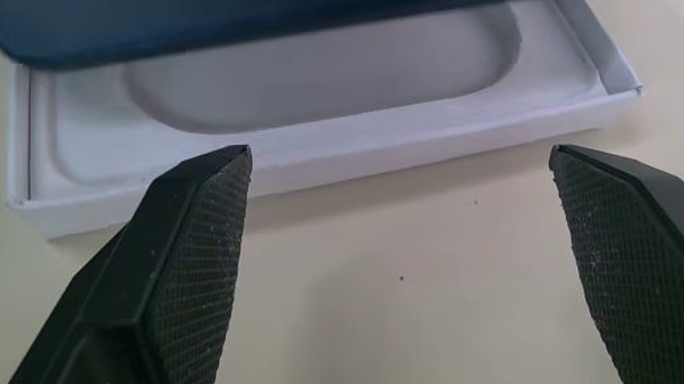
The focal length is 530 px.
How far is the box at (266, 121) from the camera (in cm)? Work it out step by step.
True size ~ 20.1 cm
Edge pixels: (8, 155), (634, 73)
Apparent size = sqrt((634 - 8)**2 + (155 - 73)**2) = 631 px
Depth = focal length * true size / apparent size = 530 * 20.1 / 631 = 16.9 cm
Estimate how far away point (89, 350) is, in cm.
5.5
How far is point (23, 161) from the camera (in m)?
0.15
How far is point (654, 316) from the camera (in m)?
0.07
